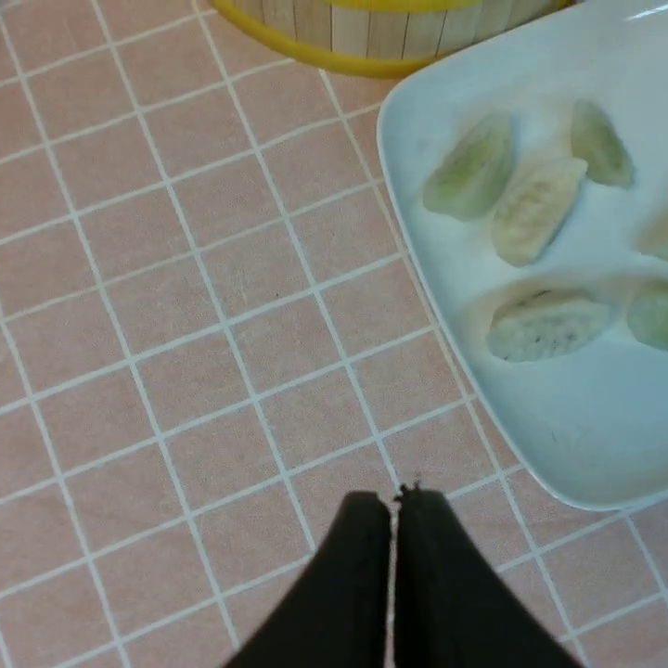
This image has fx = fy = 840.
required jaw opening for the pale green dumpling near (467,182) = 3cm
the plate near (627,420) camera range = 40cm
